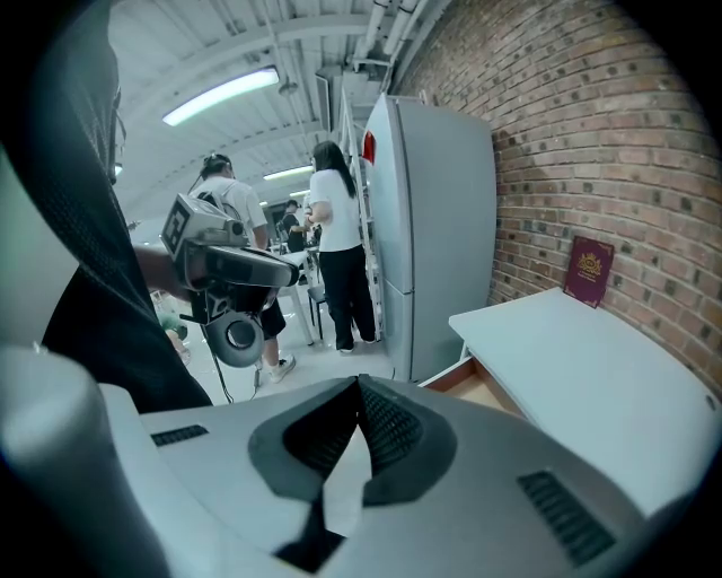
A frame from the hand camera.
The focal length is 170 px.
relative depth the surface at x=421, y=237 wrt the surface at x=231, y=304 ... 0.45 m
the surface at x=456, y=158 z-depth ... 0.55 m
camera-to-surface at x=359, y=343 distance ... 1.47 m
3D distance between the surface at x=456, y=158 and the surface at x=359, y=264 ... 0.82 m
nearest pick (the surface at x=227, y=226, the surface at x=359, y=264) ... the surface at x=227, y=226
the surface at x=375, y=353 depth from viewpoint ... 1.33 m
